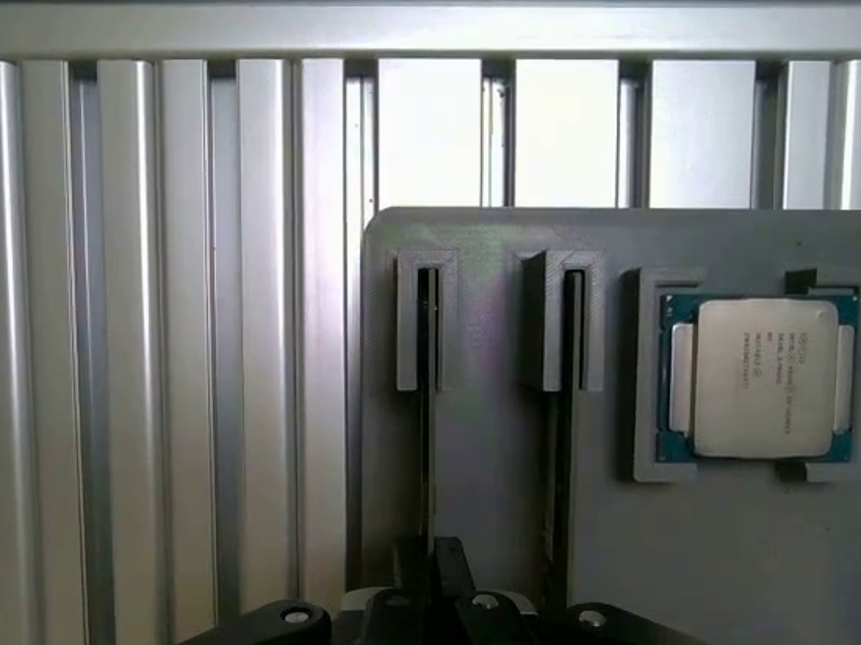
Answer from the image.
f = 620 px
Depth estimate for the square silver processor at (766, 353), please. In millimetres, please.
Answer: Roughly 160 millimetres.
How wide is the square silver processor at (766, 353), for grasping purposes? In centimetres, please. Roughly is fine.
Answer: I'd estimate 4 centimetres.
